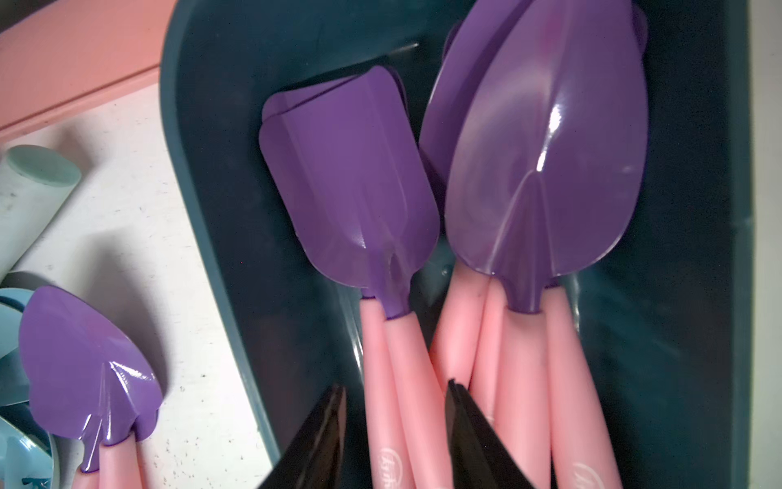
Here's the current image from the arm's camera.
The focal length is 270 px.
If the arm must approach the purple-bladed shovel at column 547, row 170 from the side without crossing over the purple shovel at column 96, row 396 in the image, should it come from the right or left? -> Right.
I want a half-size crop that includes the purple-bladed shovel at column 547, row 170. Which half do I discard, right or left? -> Left.
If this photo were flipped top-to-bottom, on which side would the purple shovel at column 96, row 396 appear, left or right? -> Left.
